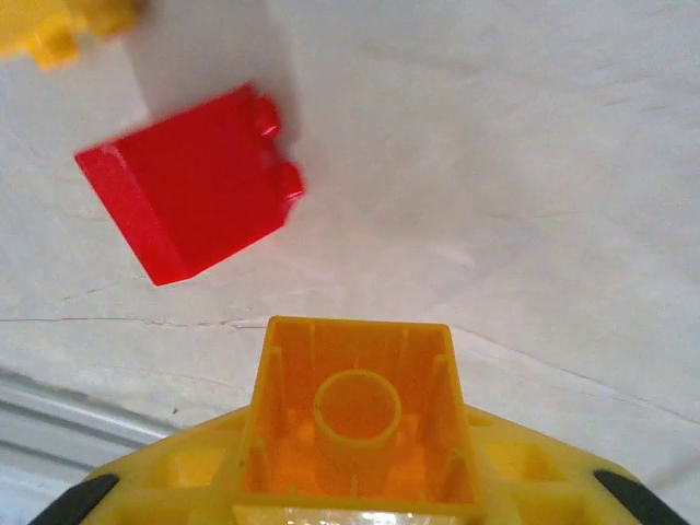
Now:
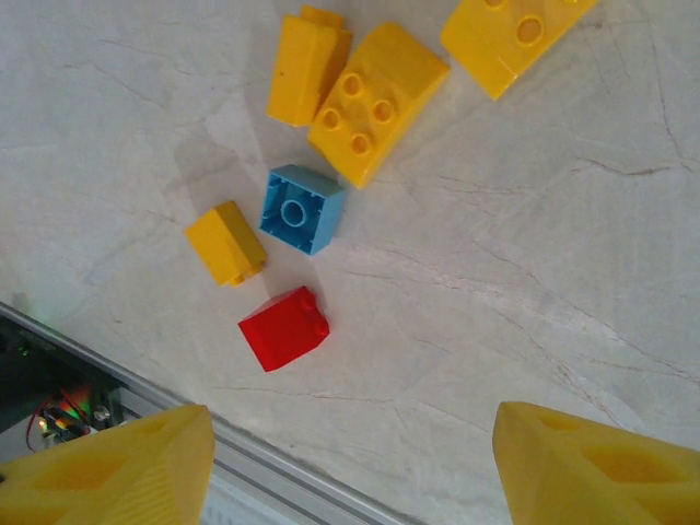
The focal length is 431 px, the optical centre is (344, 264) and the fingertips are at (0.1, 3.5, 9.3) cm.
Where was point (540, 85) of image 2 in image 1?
out of view
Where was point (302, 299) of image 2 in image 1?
[255, 108]
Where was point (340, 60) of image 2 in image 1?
out of view
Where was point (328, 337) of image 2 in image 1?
[299, 206]
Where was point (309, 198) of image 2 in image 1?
out of view
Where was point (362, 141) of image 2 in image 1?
out of view
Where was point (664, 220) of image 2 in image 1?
out of view
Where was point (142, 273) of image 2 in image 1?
out of view
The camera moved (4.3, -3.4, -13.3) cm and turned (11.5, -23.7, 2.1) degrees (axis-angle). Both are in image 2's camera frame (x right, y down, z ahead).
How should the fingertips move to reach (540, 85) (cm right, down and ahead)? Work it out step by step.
In image 1: out of view, so can't triangulate
Depth by eye ~ 15.8 cm
Right of the camera = (x - centre x) * depth / focal length = (540 - 344) * 15.8 / 431 = 7.2 cm
Down from the camera = (y - centre y) * depth / focal length = (85 - 264) * 15.8 / 431 = -6.6 cm
From the fingertips = (right, down, depth) - fingertips = (7.2, -6.6, 15.8) - (0.1, 3.5, 9.3) = (7.1, -10.1, 6.5) cm
Is that point where the fingertips would close? no
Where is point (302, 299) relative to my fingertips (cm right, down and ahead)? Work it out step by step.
In image 1: (255, 108)
Lens distortion: small
Corrected for the turn = (255, 108) rotated by (-11.5, 23.7, -2.1) degrees = (432, 201)
Parallax in x = 432 - 302 = 130 px
Pixels from centre = 432 - 344 = 88 px
Depth = (focal length * move right - pixels from centre * move ahead) / parallax = (431 * 4.3 - 88 * (-13.3)) / 130 = (1853.3 - (-1170.4)) / 130 = 3023.7 / 130 = 23.3 cm
Right of the camera = (x - centre x) * depth / focal length = (302 - 344) * 23.3 / 431 = -2.3 cm
Down from the camera = (y - centre y) * depth / focal length = (299 - 264) * 23.3 / 431 = 1.9 cm
From the fingertips = (right, down, depth) - fingertips = (-2.3, 1.9, 23.3) - (0.1, 3.5, 9.3) = (-2.4, -1.6, 14.0) cm
Is that point where the fingertips would close? no
